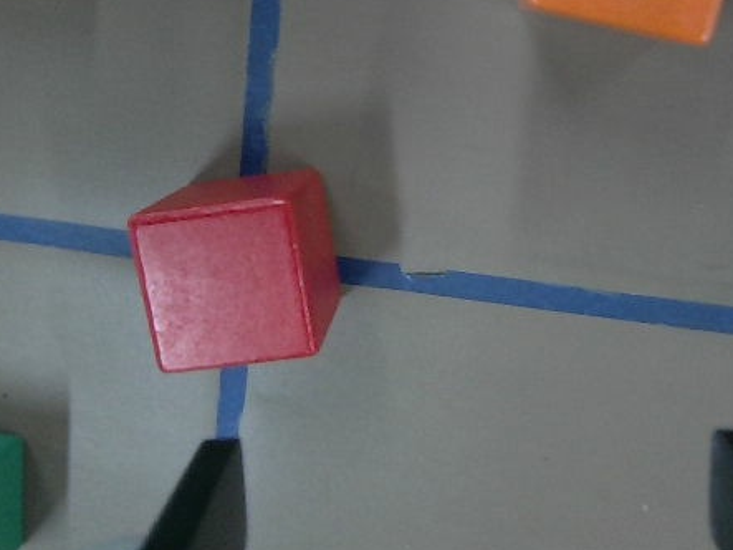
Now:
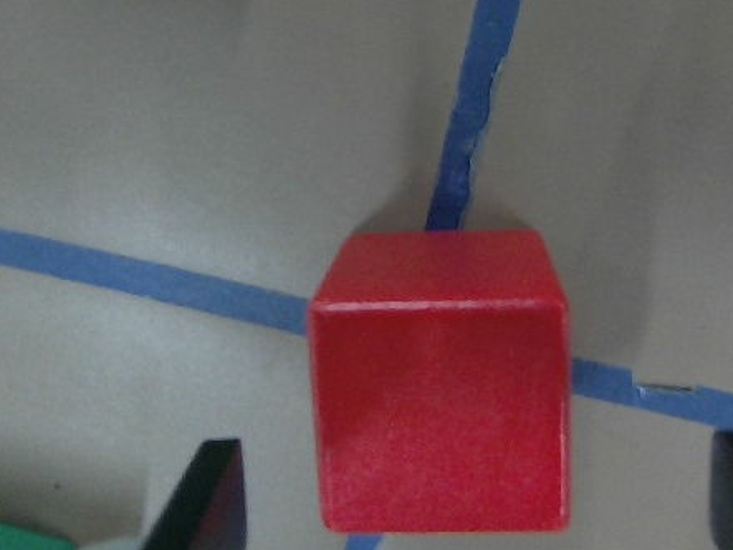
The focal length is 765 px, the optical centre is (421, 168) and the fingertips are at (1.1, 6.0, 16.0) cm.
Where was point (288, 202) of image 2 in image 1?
[141, 167]
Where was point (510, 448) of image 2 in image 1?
[273, 303]
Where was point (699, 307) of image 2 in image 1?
[439, 212]
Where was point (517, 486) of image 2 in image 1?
[280, 328]
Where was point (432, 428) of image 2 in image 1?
[220, 295]
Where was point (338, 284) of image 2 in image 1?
[155, 208]
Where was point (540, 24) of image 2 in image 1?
[296, 23]
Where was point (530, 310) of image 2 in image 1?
[273, 206]
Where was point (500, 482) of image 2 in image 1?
[269, 328]
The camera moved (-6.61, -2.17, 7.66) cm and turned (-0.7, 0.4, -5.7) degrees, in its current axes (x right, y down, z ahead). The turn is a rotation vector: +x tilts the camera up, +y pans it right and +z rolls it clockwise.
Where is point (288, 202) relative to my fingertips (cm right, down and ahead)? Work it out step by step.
In image 1: (141, 167)
Lens distortion: small
Without the rotation = (141, 167) rotated by (0.7, -0.4, 5.7) degrees = (137, 130)
Shift in x = 137 - 288 = -151 px
Pixels from centre = 137 - 421 = -284 px
Depth = (focal length * move right - pixels from centre * move ahead) / shift = (765 * (-6.61) - (-284) * 7.66) / (-151) = (-5056.65 - (-2175.44)) / (-151) = -2881.21 / (-151) = 19.1 cm
Right of the camera = (x - centre x) * depth / focal length = (288 - 421) * 19.1 / 765 = -3.3 cm
Down from the camera = (y - centre y) * depth / focal length = (202 - 168) * 19.1 / 765 = 0.8 cm
Offset = (right, down, depth) - fingertips = (-3.3, 0.8, 19.1) - (1.1, 6.0, 16.0) = (-4.4, -5.2, 3.1) cm
Between the fingers? no
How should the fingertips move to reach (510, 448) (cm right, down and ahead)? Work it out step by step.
In image 1: (273, 303)
Lens distortion: small
Without the rotation = (273, 303) rotated by (0.7, -0.4, 5.7) degrees = (256, 278)
Shift in x = 256 - 510 = -254 px
Pixels from centre = 256 - 421 = -165 px
Depth = (focal length * move right - pixels from centre * move ahead) / shift = (765 * (-6.61) - (-165) * 7.66) / (-254) = (-5056.65 - (-1263.9)) / (-254) = -3792.75 / (-254) = 14.9 cm
Right of the camera = (x - centre x) * depth / focal length = (510 - 421) * 14.9 / 765 = 1.7 cm
Down from the camera = (y - centre y) * depth / focal length = (448 - 168) * 14.9 / 765 = 5.5 cm
Offset = (right, down, depth) - fingertips = (1.7, 5.5, 14.9) - (1.1, 6.0, 16.0) = (0.6, -0.5, -1.1) cm
Between the fingers? yes
